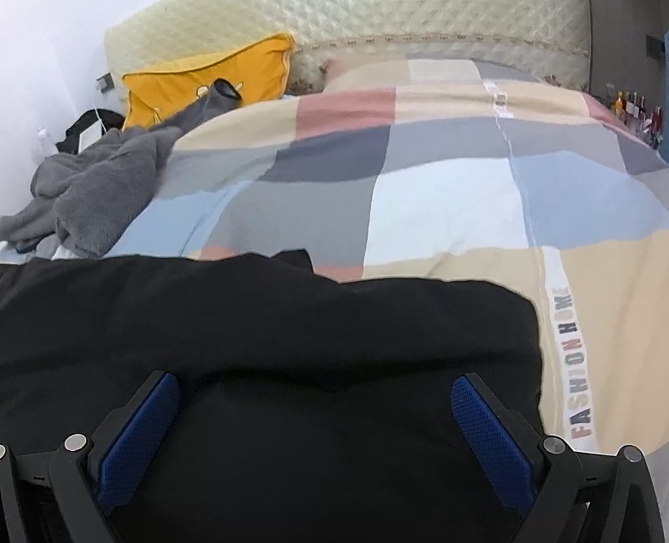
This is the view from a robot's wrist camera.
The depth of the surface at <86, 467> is 2.1 inches.
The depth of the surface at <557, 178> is 13.5 inches.
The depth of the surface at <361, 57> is 29.7 inches.
